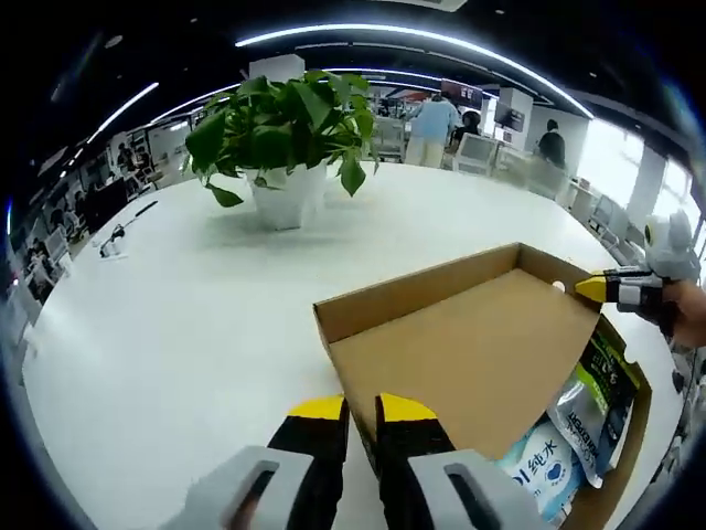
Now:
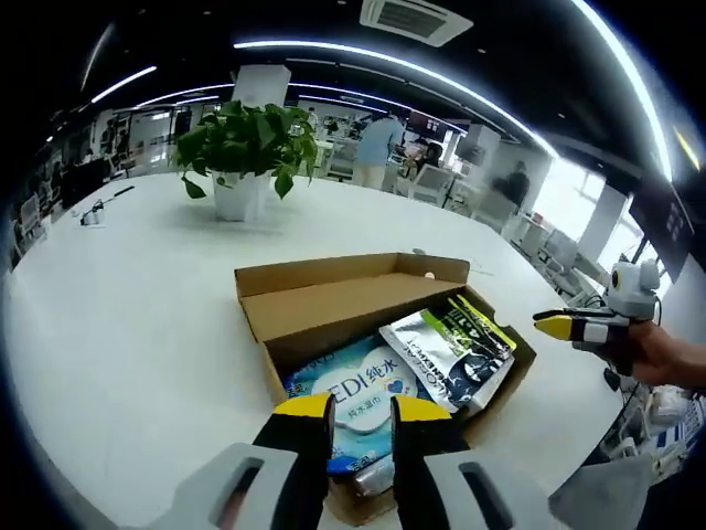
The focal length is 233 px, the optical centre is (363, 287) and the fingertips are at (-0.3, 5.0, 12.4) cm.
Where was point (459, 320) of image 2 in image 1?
[602, 366]
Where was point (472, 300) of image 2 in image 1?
[606, 334]
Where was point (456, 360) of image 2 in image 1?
[603, 420]
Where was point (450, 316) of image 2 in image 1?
[595, 362]
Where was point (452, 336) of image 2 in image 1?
[599, 390]
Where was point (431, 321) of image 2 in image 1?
[583, 377]
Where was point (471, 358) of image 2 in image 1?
[611, 412]
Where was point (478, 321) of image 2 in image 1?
[613, 362]
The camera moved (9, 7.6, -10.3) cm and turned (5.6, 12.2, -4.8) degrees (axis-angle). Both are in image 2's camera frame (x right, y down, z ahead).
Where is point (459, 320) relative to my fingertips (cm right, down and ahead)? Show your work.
Match in image 1: (602, 366)
Lens distortion: too large to triangulate
Depth by eye ~ 27.7 cm
Right of the camera ~ 12.2 cm
Down from the camera ~ 4.2 cm
Offset = (right, down, depth) - fingertips = (12.2, 4.2, 27.7) - (-0.3, 5.0, 12.4) = (12.5, -0.8, 15.3) cm
Between the fingers? no
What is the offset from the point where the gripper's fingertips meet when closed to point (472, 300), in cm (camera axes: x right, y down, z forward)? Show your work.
Match in image 1: (606, 334)
Lens distortion: too large to triangulate
Depth by eye ~ 31.4 cm
Right of the camera ~ 15.9 cm
Down from the camera ~ 2.0 cm
Offset = (right, down, depth) - fingertips = (15.9, 2.0, 31.4) - (-0.3, 5.0, 12.4) = (16.2, -3.0, 19.0) cm
Between the fingers? no
